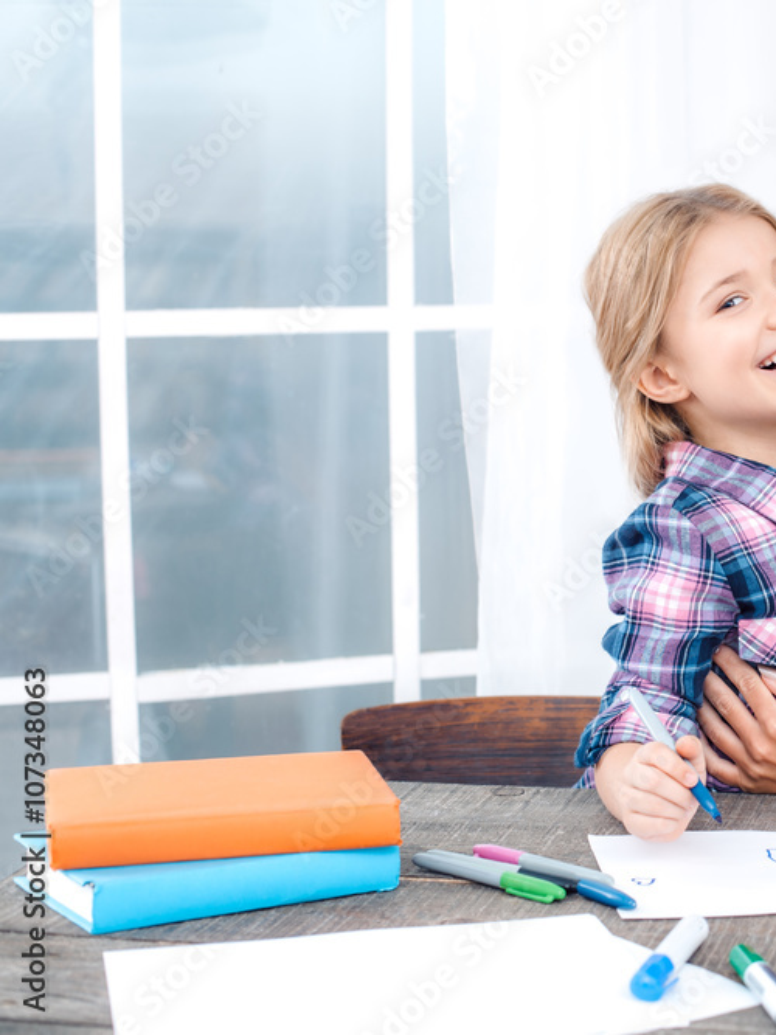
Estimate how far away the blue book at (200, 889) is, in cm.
237.1
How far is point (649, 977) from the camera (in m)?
2.24
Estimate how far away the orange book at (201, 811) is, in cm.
239.2
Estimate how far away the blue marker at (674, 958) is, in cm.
226.4
